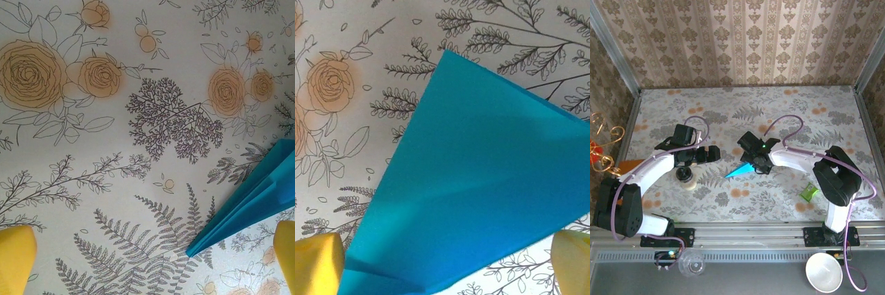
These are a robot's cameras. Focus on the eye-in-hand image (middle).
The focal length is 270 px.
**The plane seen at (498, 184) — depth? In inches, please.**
About 4.1in

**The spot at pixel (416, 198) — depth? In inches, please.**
About 4.4in

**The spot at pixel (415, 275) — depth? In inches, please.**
About 4.9in

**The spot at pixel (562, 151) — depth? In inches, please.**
About 3.8in

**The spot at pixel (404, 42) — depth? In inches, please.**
About 4.7in

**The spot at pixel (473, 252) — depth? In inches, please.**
About 4.5in

